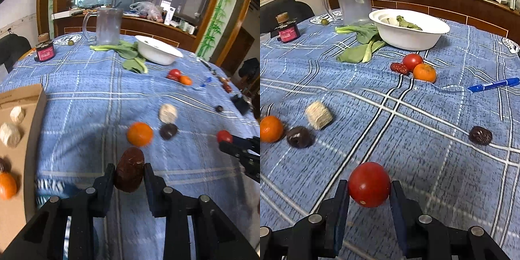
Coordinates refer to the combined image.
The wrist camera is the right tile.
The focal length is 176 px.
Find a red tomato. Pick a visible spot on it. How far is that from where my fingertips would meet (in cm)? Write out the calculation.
Where the fingertips would meet: pixel (368, 188), depth ≈ 12.9 cm
Red tomato: pixel (369, 184), depth ≈ 10.7 cm
Ahead = object depth - fingertip depth = 10.7 - 12.9 = -2.2 cm
Right of the fingertips ≈ 0.0 cm
Down from the fingertips ≈ -0.9 cm
Total distance = √(ahead² + right² + down²) = √((-2.2)² + 0.0² + (-0.9)²) = 2.4 cm
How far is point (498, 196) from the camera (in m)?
0.13
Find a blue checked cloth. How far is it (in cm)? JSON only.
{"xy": [427, 142], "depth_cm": 17.3}
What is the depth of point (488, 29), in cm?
52.9
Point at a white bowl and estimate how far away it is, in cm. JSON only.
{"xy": [410, 36], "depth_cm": 24.4}
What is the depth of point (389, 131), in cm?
18.6
